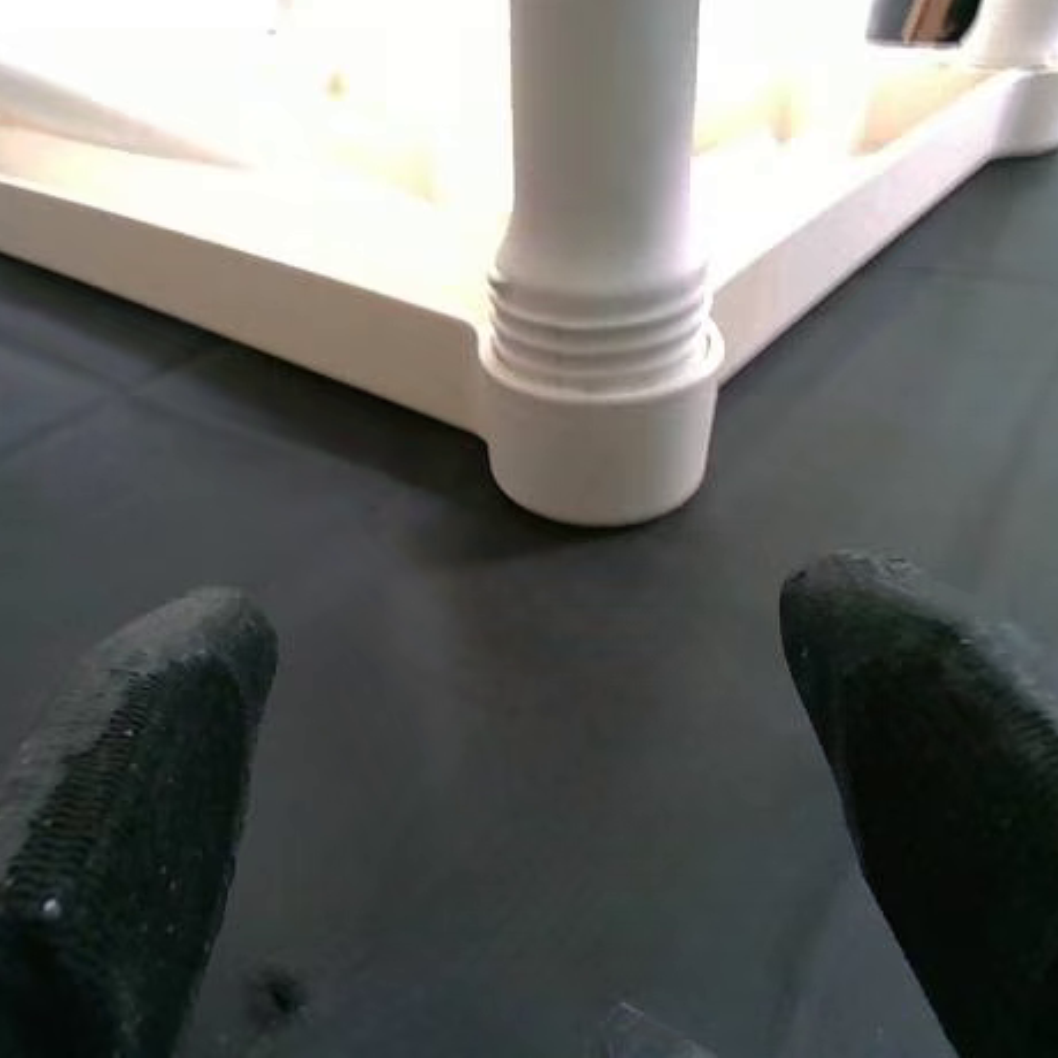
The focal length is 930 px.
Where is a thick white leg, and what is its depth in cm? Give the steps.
Position in the image: (601, 355)
Edge pixels: (504, 239), (698, 239)
Apparent size = 698 − 504 = 194 px
Physical size ≈ 4.2 cm
Distance = focal length × physical size / apparent size = 930 × 4.2 / 194 = 20.1 cm
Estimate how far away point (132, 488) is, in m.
0.253
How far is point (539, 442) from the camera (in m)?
0.216
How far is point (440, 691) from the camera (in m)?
0.188
